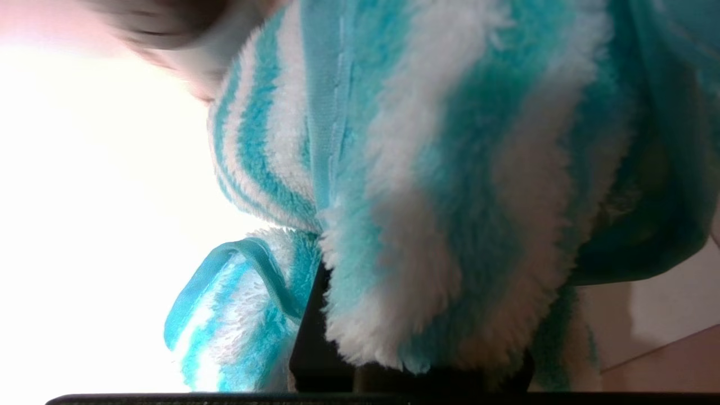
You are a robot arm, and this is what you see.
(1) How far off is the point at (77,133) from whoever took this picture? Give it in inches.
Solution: The camera is 11.6 in from the point at (77,133).
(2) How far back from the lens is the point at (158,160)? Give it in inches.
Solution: Maybe 11.0 in.
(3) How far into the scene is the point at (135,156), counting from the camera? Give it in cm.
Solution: Its depth is about 28.2 cm.
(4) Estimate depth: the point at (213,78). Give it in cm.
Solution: It's roughly 20.8 cm from the lens.
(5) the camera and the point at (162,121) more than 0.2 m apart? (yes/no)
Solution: yes
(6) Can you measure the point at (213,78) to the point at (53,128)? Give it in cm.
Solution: About 19.4 cm.
